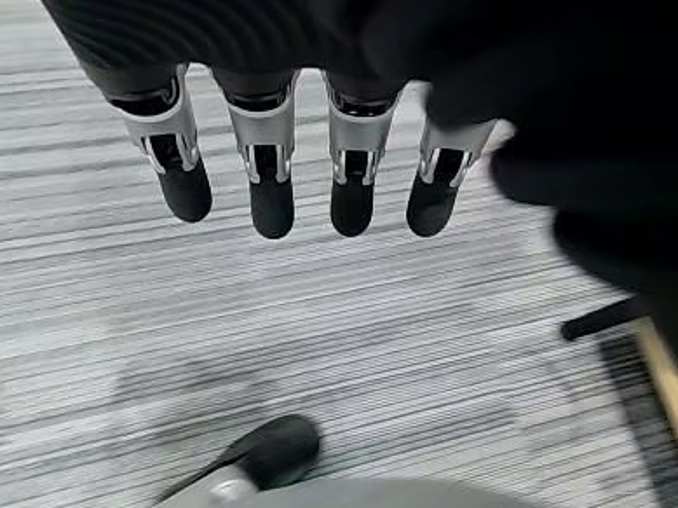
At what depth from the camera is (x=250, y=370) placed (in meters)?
0.571

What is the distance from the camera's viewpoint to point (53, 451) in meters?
0.491

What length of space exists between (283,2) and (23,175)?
0.619 metres

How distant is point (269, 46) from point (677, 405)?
720mm

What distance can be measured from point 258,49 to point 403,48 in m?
0.032

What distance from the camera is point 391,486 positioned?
6.95 inches

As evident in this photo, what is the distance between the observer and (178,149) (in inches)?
5.90

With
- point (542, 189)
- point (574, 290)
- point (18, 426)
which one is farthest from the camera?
point (574, 290)

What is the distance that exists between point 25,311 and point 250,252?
24.5 cm

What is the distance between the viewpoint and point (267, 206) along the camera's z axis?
0.606 ft

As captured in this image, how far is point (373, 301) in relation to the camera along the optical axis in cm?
64.5

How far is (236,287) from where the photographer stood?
0.607 metres

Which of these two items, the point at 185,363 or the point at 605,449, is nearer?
the point at 185,363

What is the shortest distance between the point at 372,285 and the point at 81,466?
372 mm

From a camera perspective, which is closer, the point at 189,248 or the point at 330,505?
the point at 330,505

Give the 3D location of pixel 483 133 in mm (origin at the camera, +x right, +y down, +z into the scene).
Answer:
(38, -31, 151)

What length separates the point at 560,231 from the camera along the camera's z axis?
8.0cm

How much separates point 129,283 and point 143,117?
0.488 m

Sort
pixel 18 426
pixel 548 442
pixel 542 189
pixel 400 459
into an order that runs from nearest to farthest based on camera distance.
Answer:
1. pixel 542 189
2. pixel 18 426
3. pixel 400 459
4. pixel 548 442

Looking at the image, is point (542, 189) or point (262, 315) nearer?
point (542, 189)

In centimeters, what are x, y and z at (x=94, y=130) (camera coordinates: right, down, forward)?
(-28.4, -14.2, 64.1)

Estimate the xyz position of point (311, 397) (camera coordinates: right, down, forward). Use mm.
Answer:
(-30, 156, 576)

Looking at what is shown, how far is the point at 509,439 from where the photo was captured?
615mm
